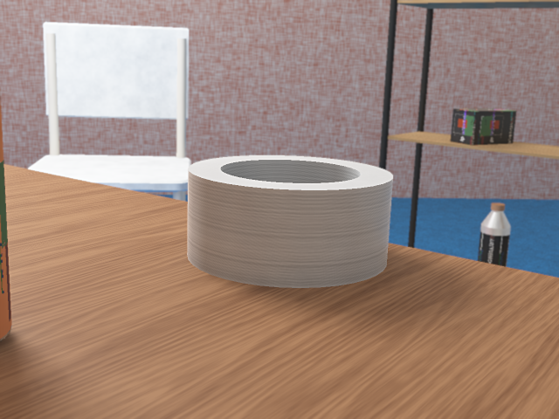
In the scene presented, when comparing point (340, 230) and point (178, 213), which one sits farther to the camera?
point (178, 213)

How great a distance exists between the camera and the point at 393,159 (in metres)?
3.990

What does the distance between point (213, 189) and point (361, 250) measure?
0.258 feet

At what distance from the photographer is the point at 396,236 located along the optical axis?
3173mm

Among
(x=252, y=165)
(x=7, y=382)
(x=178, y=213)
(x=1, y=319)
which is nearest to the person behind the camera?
(x=7, y=382)

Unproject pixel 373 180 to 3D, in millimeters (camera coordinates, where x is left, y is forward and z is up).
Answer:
(-48, 360, 15)

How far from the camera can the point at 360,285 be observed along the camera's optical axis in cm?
34.5

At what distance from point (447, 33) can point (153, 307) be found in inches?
150.82

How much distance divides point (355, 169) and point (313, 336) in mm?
136

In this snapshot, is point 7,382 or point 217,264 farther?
point 217,264

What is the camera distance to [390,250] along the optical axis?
410 millimetres

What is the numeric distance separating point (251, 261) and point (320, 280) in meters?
0.034

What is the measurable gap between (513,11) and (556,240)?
1410mm

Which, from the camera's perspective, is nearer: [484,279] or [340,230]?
[340,230]

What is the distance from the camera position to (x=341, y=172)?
405 millimetres

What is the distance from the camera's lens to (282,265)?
0.335m

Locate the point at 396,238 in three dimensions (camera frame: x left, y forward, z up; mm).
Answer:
(-519, 3127, -130)

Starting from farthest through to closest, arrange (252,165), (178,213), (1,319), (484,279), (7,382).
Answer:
(178,213) → (252,165) → (484,279) → (1,319) → (7,382)

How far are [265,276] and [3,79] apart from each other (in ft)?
12.048

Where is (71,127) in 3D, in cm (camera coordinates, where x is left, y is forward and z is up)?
(110.9, 374.0, 43.9)

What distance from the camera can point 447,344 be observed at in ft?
0.913

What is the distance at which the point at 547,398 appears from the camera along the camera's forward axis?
0.776ft

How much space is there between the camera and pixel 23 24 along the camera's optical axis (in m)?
3.599
